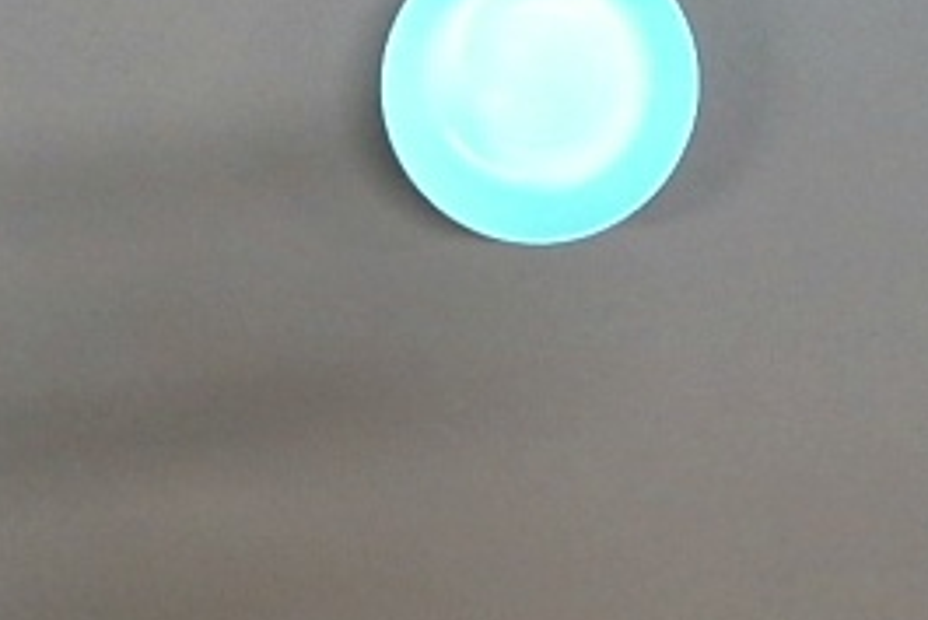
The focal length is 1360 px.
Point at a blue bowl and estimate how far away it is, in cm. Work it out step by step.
Position in the image: (537, 89)
Opposite edges: (383, 85), (698, 85)
Apparent size = 698 - 383 = 315 px
Physical size ≈ 12.5 cm
Depth = focal length × physical size / apparent size = 1360 × 12.5 / 315 = 54.0 cm
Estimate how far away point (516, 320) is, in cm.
58.3
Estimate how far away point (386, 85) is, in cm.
54.1
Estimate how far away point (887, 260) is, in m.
0.565
